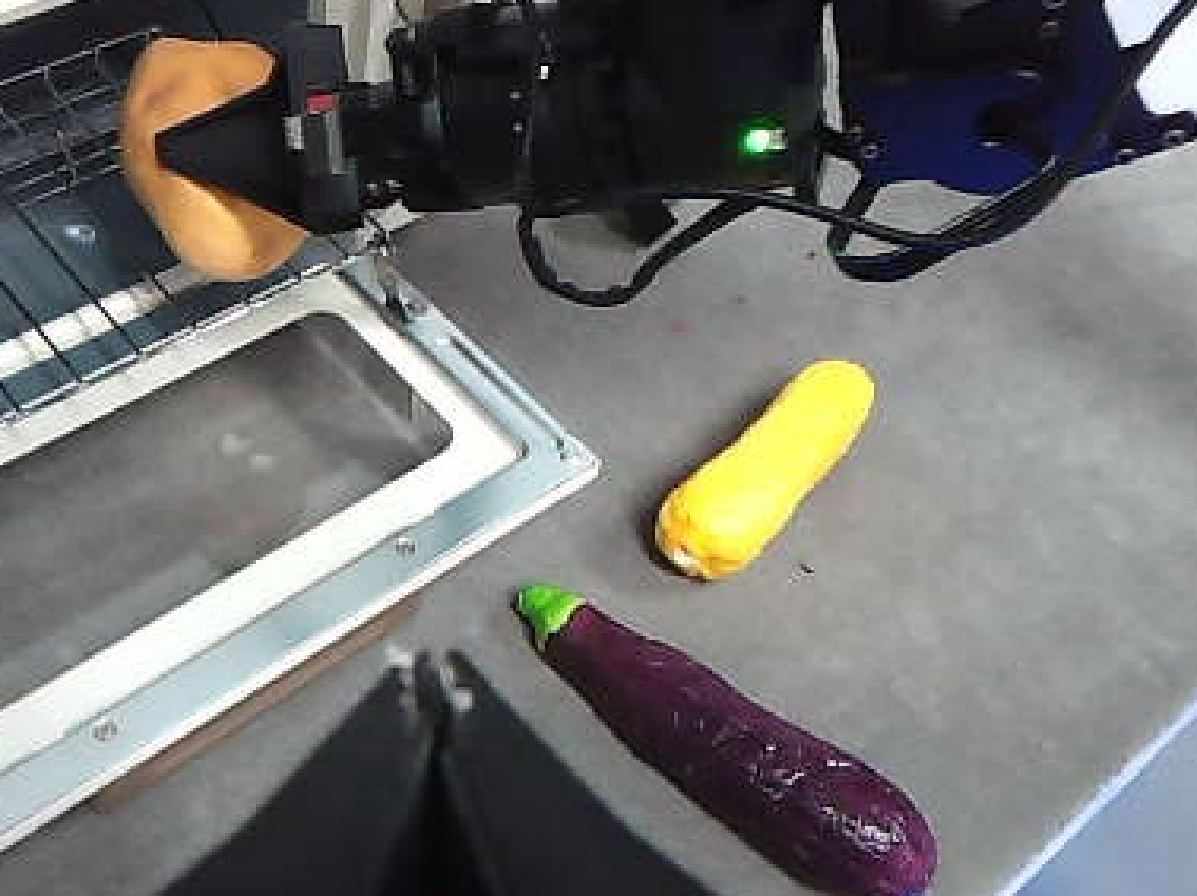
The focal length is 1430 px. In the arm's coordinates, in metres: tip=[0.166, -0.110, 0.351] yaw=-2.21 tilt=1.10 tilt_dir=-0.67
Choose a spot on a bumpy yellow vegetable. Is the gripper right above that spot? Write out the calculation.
Bumpy yellow vegetable: at (720, 517)
Spot straight below the gripper: below the image
Gap right in the image ≈ 0.127 m
Gap up in the image ≈ 0.270 m
Image right, in the arm's axes = (cos(yaw), sin(yaw)) = (cos(-2.21), sin(-2.21)) = (-0.597, -0.803)
Image up, in the arm's axes = (-sin(yaw), cos(yaw)) = (0.803, -0.597)
Move = gap right × image right + gap up × image up = 0.127 × (-0.597, -0.803) + 0.270 × (0.803, -0.597) = (0.141, -0.263) m
Goal = tip + move = (0.166, -0.110) + (0.141, -0.263) = (0.307, -0.373) m
Length of the move = √(0.141² + (-0.263)²) = 0.298 m
Lined up (within 0.02 m)? 0.298 ≥ 0.02, so no
